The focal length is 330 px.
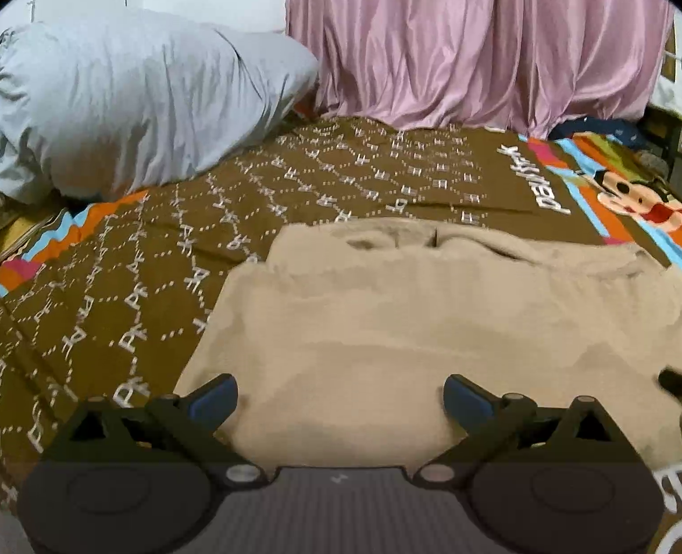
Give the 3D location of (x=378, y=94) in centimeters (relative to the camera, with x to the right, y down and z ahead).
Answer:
(13.3, -64.8, 104.6)

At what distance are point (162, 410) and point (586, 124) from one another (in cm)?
153.6

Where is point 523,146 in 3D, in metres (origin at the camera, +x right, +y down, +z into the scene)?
(0.532, -0.389, 0.813)

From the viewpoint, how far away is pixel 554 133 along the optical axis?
1.01 meters

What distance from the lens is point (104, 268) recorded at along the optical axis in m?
0.34

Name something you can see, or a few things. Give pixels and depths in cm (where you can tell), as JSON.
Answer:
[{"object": "bed", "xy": [114, 265], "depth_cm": 34.7}, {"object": "beige garment", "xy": [426, 327]}, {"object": "brown bedsheet", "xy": [346, 184], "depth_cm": 54.2}, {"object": "pale grey-blue pillow", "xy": [127, 104], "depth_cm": 45.4}]

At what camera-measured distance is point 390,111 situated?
932 mm

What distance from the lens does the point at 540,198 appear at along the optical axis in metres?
0.53

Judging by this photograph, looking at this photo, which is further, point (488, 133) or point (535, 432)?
point (488, 133)

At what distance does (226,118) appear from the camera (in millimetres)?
650

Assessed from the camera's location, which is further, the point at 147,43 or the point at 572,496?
the point at 147,43

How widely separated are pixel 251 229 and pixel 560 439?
402mm

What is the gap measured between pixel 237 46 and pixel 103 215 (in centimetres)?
55.8

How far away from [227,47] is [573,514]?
954 millimetres

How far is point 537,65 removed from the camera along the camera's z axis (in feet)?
3.14

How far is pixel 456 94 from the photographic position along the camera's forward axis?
37.46 inches

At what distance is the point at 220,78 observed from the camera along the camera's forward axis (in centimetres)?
63.7
